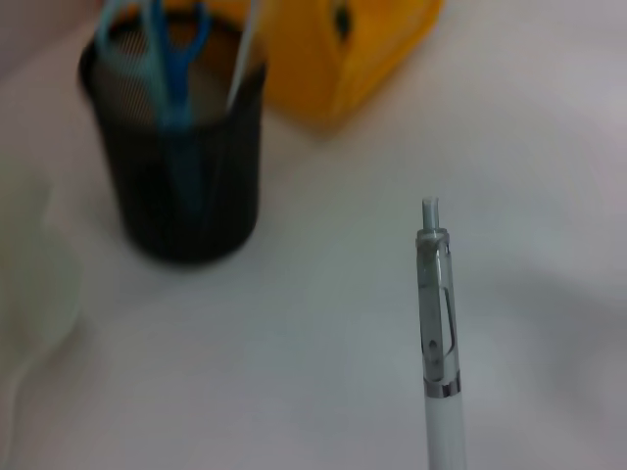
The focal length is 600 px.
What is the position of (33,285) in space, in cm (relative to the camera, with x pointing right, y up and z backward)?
(-13.5, -2.4, -29.8)

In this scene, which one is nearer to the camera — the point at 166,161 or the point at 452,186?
the point at 166,161

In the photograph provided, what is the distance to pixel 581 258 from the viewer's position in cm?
35.3

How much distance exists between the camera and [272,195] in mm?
361

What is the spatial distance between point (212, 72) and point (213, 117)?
5.4cm

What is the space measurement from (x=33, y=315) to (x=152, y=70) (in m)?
0.133

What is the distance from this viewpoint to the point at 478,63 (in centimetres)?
44.5

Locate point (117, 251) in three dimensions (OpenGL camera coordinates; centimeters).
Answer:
(-10.4, -0.8, -33.0)

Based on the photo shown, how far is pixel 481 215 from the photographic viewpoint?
0.365 meters

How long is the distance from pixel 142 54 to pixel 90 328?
0.138m

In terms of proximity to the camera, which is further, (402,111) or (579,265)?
(402,111)

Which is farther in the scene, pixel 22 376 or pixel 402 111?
pixel 402 111

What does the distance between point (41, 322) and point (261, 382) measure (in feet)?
0.368

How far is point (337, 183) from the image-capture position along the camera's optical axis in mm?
370

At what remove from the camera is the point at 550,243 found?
35.7 centimetres

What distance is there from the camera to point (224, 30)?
0.949 feet

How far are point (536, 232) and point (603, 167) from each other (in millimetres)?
79

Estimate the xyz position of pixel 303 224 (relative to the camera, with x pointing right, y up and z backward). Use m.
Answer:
(-0.002, 0.007, -0.351)

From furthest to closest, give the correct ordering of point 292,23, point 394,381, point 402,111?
point 402,111 → point 292,23 → point 394,381

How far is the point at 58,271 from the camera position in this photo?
306mm

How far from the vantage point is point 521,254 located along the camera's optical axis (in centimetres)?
35.2

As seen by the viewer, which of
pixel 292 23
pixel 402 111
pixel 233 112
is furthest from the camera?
pixel 402 111

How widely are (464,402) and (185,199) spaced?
0.170 meters
